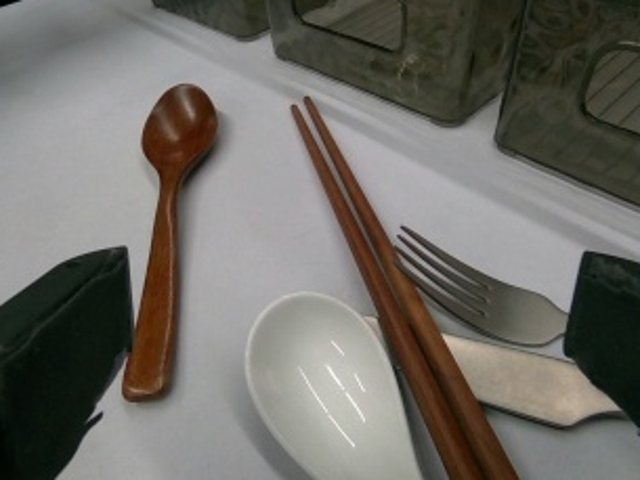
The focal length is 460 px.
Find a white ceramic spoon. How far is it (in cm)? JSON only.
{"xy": [322, 382], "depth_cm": 13.5}
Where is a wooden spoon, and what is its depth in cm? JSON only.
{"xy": [183, 120], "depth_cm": 24.0}
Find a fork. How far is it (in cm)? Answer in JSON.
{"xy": [510, 313], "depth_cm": 15.7}
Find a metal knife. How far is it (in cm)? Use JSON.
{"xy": [529, 384], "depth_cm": 13.7}
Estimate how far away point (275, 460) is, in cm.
13.5
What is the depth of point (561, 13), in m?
0.16
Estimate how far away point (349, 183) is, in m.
0.21
